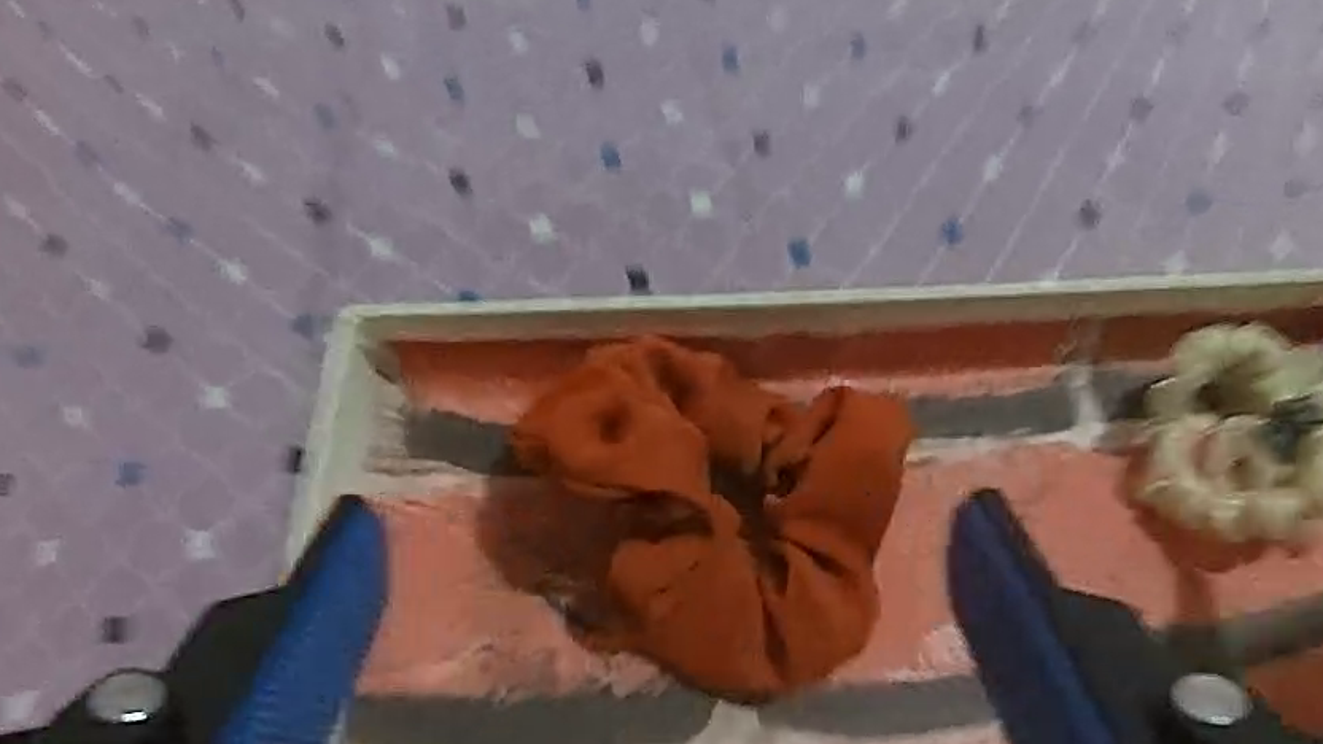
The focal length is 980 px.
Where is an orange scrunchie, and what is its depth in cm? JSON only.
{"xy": [760, 600], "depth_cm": 20.6}
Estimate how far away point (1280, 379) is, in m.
0.239
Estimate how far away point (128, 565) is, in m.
0.233
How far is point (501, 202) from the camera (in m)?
0.325
